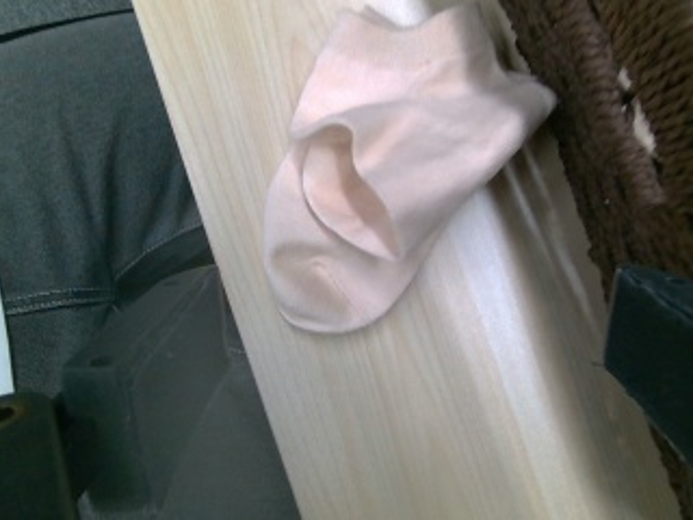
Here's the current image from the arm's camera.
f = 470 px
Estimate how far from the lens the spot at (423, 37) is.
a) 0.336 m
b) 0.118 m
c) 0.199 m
c
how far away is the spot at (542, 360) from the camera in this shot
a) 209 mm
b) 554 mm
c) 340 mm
a
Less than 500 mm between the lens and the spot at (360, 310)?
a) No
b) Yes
b
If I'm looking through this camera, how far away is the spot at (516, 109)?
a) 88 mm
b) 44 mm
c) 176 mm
c
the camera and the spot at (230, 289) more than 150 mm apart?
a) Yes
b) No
a
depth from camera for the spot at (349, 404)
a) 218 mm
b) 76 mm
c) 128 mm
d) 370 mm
a
